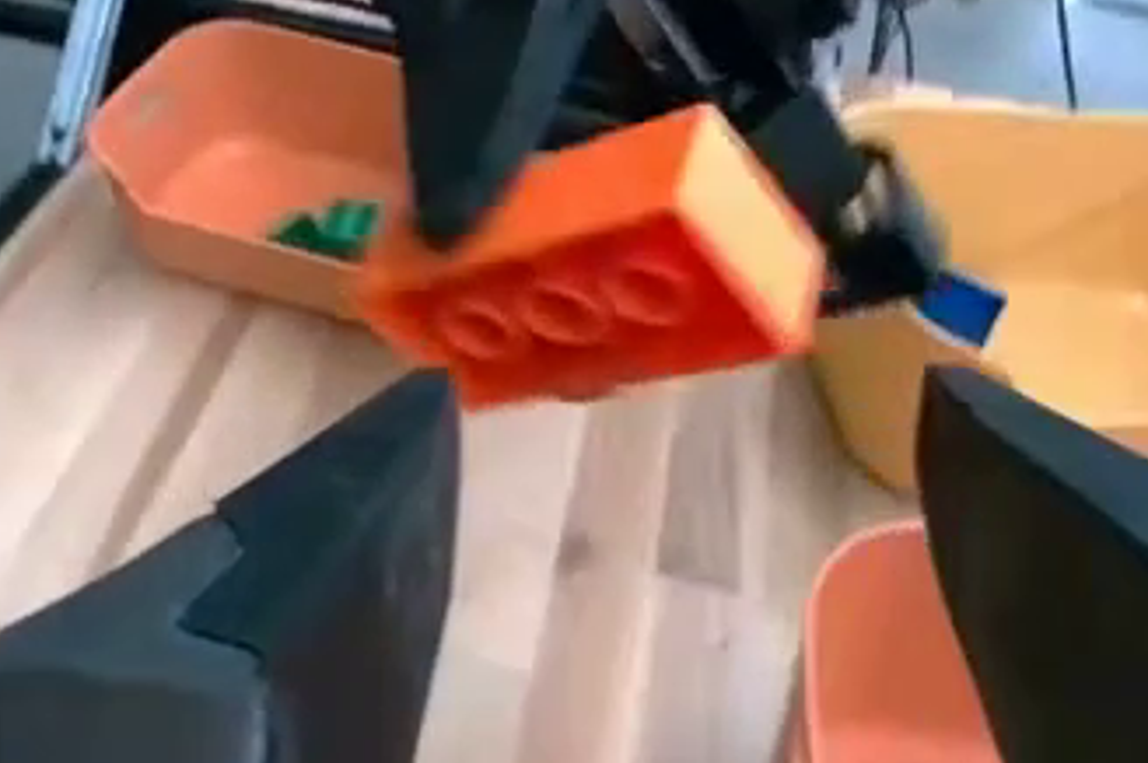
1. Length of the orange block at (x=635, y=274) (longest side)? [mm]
~65 mm.
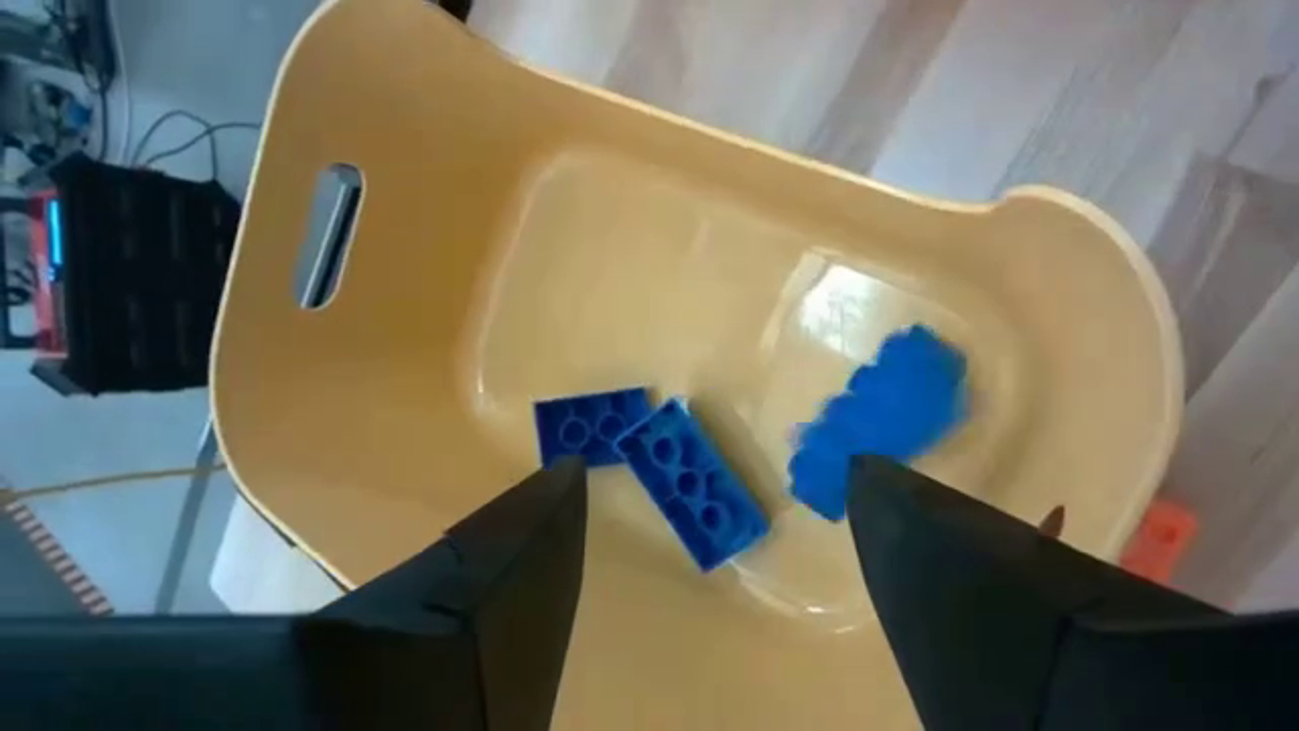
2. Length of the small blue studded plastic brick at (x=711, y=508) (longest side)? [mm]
~65 mm.
